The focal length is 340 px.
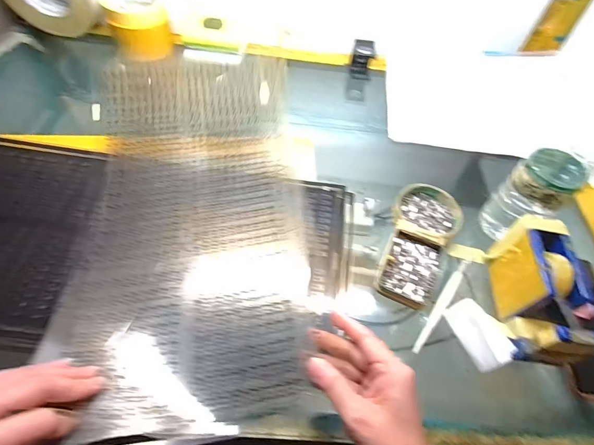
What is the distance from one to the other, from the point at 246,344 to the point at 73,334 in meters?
0.160

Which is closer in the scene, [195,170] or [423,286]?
[423,286]

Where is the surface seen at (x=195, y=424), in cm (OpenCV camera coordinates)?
(-8.5, 17.0, 29.1)

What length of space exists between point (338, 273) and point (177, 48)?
0.499m

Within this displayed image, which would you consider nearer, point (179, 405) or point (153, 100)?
point (179, 405)

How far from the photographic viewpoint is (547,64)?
1.864ft

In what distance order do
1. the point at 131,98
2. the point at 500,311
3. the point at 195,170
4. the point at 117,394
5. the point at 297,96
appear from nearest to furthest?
1. the point at 117,394
2. the point at 500,311
3. the point at 195,170
4. the point at 131,98
5. the point at 297,96

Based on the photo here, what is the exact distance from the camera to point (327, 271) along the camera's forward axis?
1.281ft

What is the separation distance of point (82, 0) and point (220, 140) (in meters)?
0.391

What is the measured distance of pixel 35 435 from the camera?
0.226 meters

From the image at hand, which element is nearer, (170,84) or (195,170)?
(195,170)

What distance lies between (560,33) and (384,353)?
0.706 metres

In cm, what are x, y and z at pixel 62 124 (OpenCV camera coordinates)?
(-50.5, -21.2, 76.8)

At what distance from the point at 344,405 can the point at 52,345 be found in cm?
26.2

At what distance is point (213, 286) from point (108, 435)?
0.490 ft

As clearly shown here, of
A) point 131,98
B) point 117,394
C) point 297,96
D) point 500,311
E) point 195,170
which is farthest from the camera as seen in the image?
point 297,96

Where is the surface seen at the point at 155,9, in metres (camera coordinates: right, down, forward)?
(-0.238, -0.359, 0.593)

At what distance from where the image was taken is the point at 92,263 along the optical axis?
38.5 cm

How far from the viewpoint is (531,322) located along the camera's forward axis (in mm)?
326

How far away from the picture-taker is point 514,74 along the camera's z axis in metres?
0.600

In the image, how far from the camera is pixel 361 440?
0.828 ft

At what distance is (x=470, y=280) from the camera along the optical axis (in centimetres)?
57.4

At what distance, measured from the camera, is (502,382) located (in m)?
0.527
